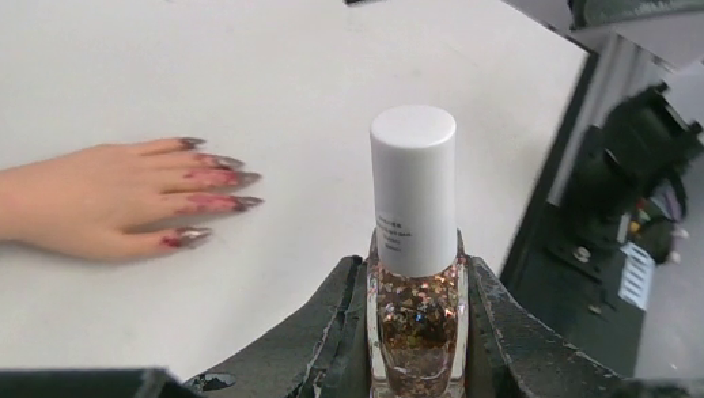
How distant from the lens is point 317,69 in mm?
606

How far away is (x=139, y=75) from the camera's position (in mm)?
552

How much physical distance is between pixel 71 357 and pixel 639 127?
1.572 feet

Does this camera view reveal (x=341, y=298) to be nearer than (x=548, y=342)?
No

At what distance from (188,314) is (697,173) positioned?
59.1cm

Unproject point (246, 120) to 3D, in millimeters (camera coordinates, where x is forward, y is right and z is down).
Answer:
(554, -94, -72)

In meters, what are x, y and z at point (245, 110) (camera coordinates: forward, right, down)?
(0.559, -0.096, -0.081)

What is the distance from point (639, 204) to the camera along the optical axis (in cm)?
58.1

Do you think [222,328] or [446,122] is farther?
[222,328]

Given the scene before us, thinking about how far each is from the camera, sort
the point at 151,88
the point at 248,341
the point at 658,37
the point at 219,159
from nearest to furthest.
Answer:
the point at 248,341
the point at 219,159
the point at 151,88
the point at 658,37

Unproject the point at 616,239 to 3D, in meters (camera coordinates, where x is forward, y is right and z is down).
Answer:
(0.567, 0.266, 0.041)

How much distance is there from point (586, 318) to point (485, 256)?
10.9cm

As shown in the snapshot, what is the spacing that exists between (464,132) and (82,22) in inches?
14.79

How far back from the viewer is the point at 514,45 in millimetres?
705

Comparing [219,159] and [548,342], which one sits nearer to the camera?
[548,342]

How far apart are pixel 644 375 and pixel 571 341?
7.9 cm

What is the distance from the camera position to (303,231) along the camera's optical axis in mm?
506

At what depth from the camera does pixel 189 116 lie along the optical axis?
0.54 meters

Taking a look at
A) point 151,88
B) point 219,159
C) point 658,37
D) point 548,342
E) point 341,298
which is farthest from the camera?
point 658,37

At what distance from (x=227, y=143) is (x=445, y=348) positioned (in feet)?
1.45

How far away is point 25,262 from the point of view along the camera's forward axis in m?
0.44

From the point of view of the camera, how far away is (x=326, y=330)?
0.317 feet

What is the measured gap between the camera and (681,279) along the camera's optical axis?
0.57m
